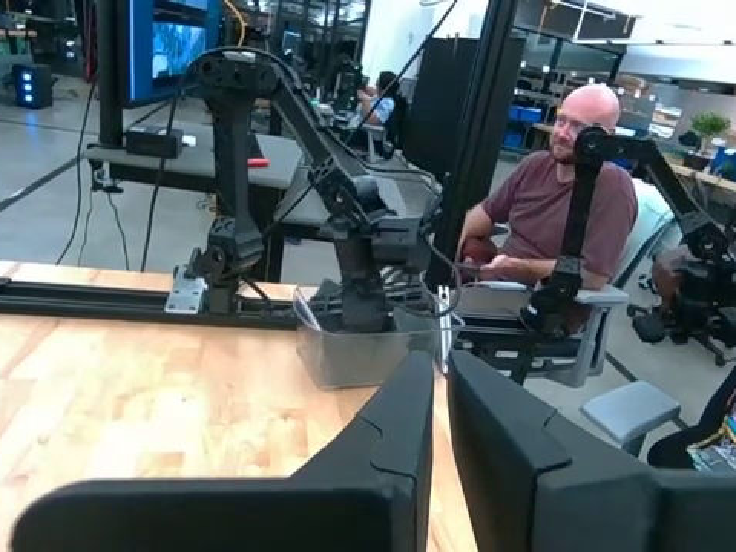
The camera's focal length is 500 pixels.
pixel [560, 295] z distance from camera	93.8 cm
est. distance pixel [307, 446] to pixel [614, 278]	134.0 cm
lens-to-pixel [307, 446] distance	60.3 cm
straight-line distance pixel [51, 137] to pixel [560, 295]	576.2 cm
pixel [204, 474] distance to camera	53.8 cm
